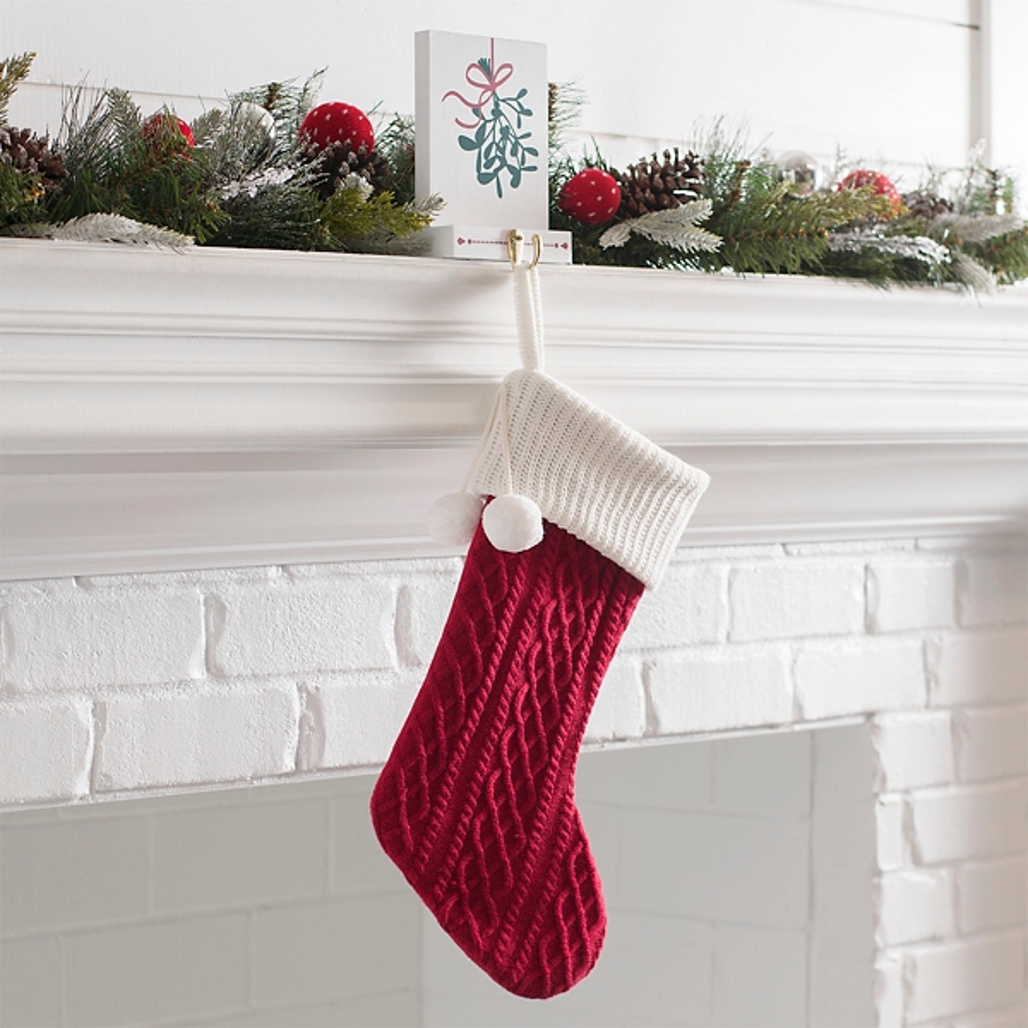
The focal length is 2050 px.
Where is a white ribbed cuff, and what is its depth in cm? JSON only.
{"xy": [588, 473], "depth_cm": 159.8}
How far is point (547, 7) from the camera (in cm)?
192.0
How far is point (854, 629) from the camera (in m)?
2.014
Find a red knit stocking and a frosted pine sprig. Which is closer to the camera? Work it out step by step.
Red knit stocking: pixel (509, 763), depth ≈ 160.1 cm
Frosted pine sprig: pixel (107, 232), depth ≈ 145.5 cm
Depths: 145.5 < 160.1
Answer: frosted pine sprig
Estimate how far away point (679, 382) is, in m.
1.668
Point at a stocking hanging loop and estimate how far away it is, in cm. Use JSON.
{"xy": [528, 317], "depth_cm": 157.8}
